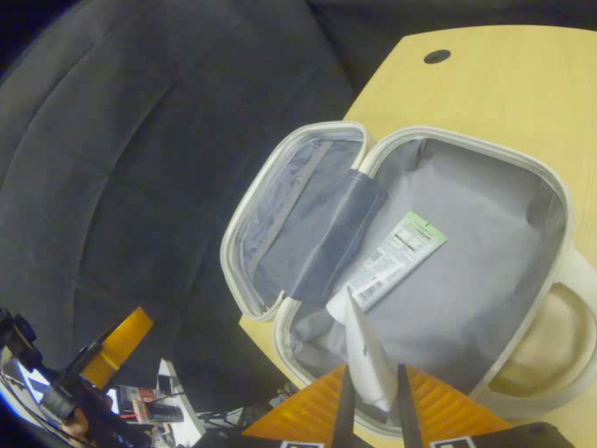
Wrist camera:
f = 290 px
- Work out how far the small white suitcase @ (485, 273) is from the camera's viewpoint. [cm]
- 21.1 centimetres
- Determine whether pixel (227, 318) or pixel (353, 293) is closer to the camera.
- pixel (353, 293)
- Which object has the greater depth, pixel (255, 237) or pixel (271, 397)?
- pixel (271, 397)
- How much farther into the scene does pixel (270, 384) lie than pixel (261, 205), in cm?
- 66.5 centimetres
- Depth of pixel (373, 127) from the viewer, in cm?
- 44.4 centimetres
